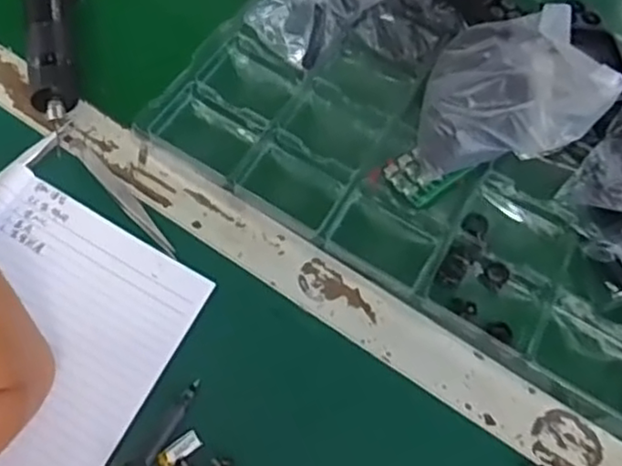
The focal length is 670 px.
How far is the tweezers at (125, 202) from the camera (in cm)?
45.4
